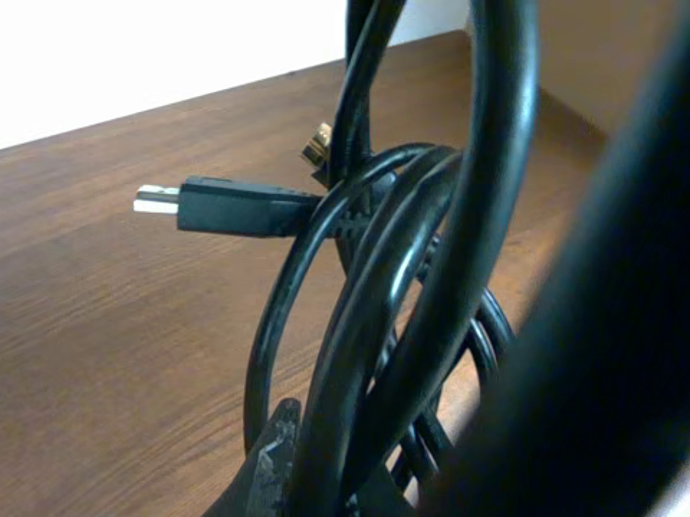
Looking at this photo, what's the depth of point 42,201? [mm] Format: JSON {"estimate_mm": 479}
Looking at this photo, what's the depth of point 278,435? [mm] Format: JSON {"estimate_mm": 74}
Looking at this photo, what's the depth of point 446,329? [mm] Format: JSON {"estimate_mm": 72}
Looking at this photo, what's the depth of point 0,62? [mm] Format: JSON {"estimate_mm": 448}
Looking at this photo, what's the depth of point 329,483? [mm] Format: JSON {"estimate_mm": 67}
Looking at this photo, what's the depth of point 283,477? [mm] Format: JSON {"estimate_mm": 63}
